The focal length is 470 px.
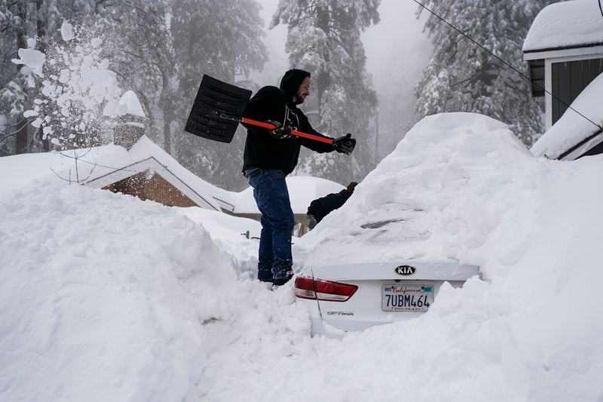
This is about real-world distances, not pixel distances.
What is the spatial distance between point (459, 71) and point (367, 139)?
12.5m

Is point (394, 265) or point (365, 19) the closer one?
point (394, 265)

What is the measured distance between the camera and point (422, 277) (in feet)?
8.88

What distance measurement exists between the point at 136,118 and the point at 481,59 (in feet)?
49.2

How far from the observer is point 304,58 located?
2692 centimetres

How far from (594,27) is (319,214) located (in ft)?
24.2

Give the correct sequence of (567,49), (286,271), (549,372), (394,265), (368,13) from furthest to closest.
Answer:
1. (368,13)
2. (567,49)
3. (286,271)
4. (394,265)
5. (549,372)

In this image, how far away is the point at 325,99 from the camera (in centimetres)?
2850

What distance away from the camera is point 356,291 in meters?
2.84

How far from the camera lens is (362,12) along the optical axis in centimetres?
2988

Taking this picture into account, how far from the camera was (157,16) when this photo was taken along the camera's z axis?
26.8 m

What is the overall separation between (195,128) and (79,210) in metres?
1.15

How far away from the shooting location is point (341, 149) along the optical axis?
4277mm

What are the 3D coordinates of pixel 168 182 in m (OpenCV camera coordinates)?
(-4.46, -0.63, 15.62)

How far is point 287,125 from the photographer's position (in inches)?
153

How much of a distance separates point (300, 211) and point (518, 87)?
37.6ft

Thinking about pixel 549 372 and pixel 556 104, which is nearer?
pixel 549 372

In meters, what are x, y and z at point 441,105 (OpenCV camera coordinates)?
(6.44, -4.41, 21.48)

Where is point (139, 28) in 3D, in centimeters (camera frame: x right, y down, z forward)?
(-915, -977, 2638)

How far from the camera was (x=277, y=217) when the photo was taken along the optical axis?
380cm

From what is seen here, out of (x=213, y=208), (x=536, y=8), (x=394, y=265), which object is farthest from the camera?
(x=536, y=8)

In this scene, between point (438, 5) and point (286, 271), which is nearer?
point (286, 271)

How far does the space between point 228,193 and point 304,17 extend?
13847 millimetres
